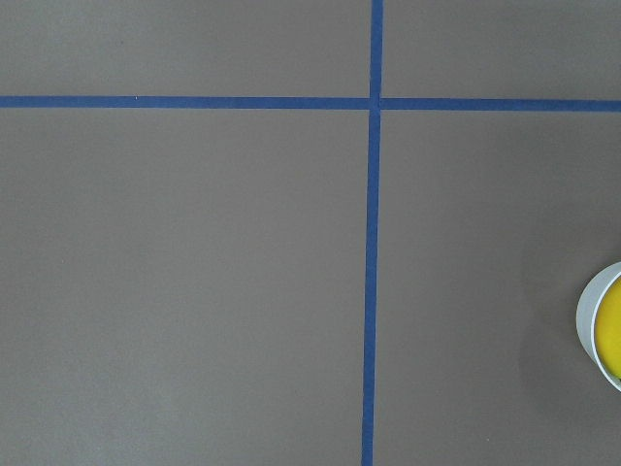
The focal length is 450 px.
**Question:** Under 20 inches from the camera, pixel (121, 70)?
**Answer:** Yes

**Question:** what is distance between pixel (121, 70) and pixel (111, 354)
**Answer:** The distance separating pixel (121, 70) and pixel (111, 354) is roughly 9.9 inches.

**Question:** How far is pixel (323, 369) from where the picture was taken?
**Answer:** The z-distance from the camera to pixel (323, 369) is 15.7 inches.

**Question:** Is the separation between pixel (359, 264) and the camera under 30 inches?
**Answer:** Yes

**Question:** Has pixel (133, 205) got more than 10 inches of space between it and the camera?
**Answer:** Yes

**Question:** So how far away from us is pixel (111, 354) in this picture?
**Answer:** The z-distance from the camera to pixel (111, 354) is 15.9 inches.

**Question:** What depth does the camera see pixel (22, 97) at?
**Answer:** In camera coordinates, pixel (22, 97) has a depth of 15.5 inches.

